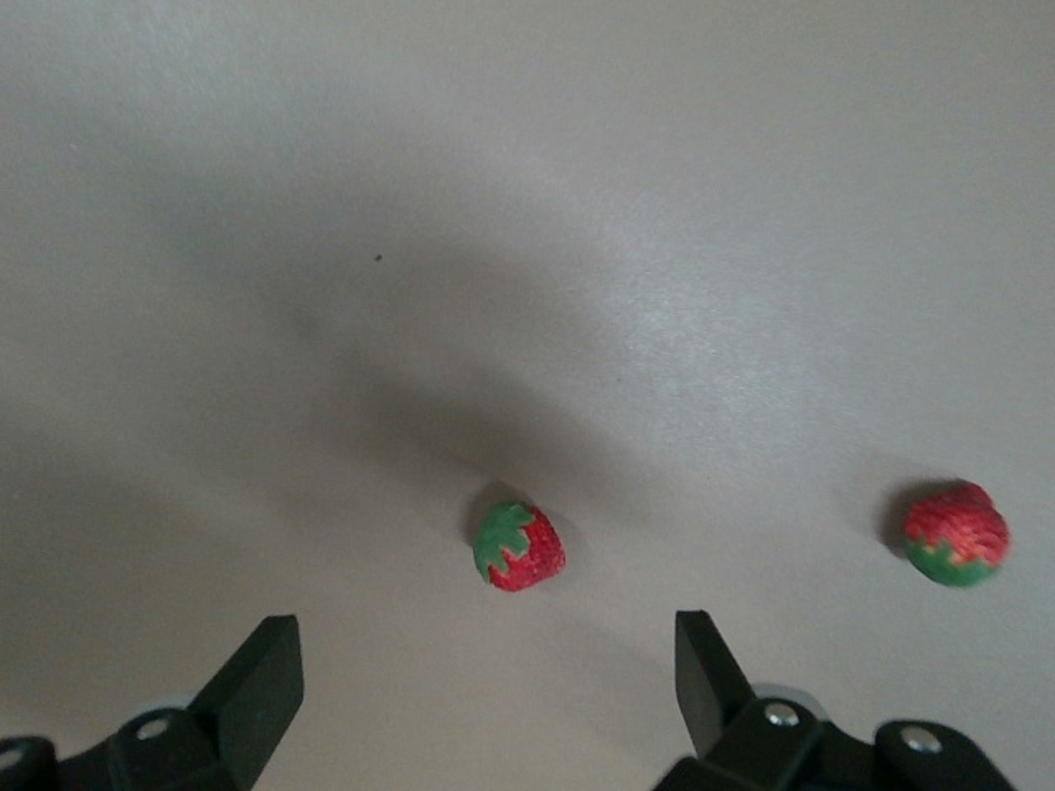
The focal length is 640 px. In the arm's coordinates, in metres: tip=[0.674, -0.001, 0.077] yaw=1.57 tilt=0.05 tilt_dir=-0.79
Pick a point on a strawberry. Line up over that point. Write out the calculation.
Strawberry: pixel (518, 551)
Where the gripper would land: (504, 544)
Offset right in the image ≈ 0.004 m
Offset up in the image ≈ -0.002 m
Image right, in the arm's axes = (cos(yaw), sin(yaw)) = (cos(1.57), sin(1.57)) = (0.001, 1.000)
Image up, in the arm's axes = (-sin(yaw), cos(yaw)) = (-1.000, 0.001)
Move = offset right * image right + offset up * image up = 0.004 * (0.001, 1.000) + (-0.002) * (-1.000, 0.001) = (0.002, 0.004) m
Goal = tip + move = (0.674, -0.001) + (0.002, 0.004) = (0.676, 0.003) m
Length of the move = sqrt(0.002^2 + 0.004^2) = 0.004 m
Lined up before the move (within 0.02 m)? 0.004 < 0.02, so yes
